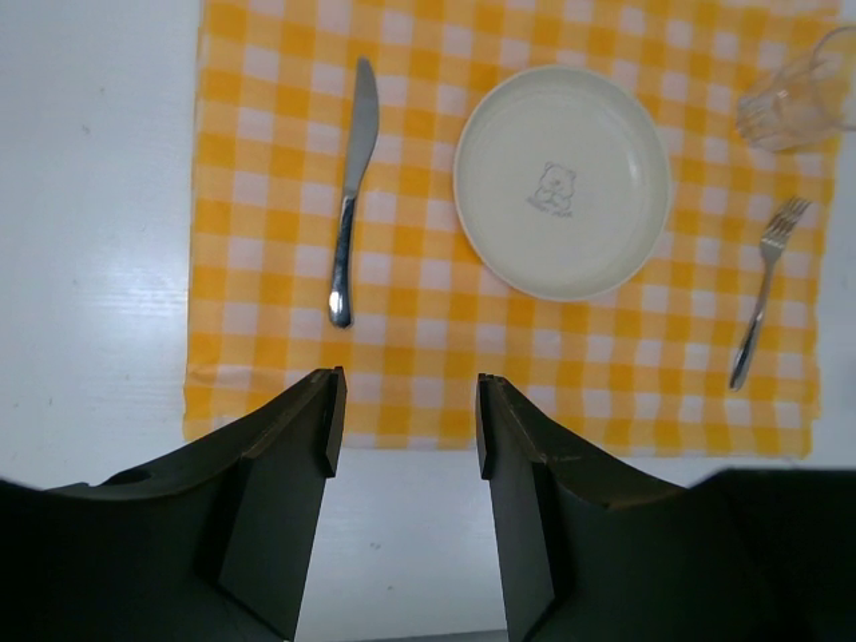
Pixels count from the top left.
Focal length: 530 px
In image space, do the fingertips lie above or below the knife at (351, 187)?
Below.
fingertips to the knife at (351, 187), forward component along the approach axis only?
28 centimeters.
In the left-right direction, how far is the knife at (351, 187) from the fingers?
Left: 6 centimeters.
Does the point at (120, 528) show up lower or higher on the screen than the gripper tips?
Lower.
